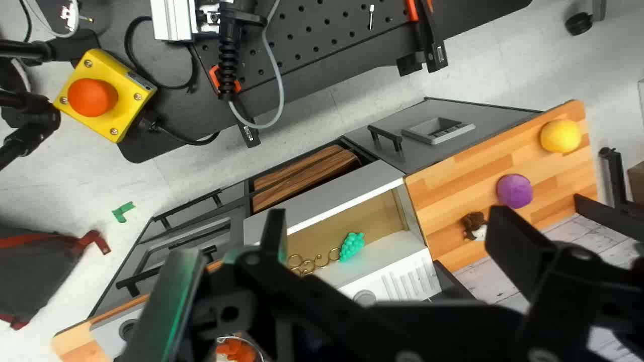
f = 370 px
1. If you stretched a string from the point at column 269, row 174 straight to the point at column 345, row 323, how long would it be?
Straight line: 108.5 cm.
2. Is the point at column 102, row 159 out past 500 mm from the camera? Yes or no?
yes
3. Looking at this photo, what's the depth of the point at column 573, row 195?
It's about 74.0 cm away.
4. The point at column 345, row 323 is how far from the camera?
Looks like 8.2 cm.
